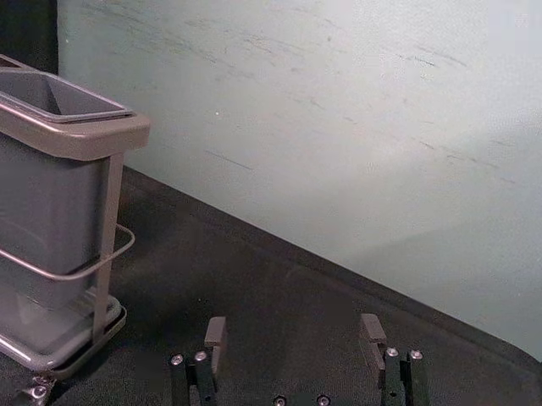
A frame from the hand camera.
**If I'm looking through this camera, how far away is the surface at [312, 256]?**
41 cm

**What depth would a depth sensor at the camera report for the surface at [496, 102]?**
54 cm

**From this vantage point, how far off is the surface at [253, 13]?**
62 cm

